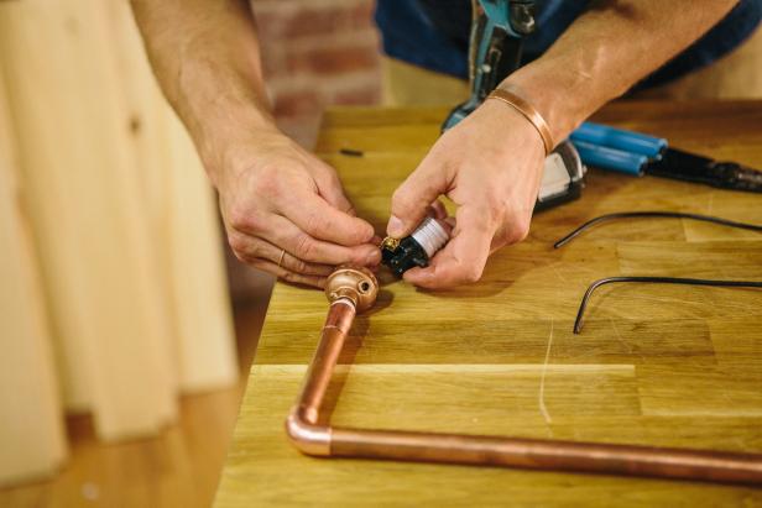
How long is the copper bracelet seen at x=527, y=114, as best you can tell (mm)? 65
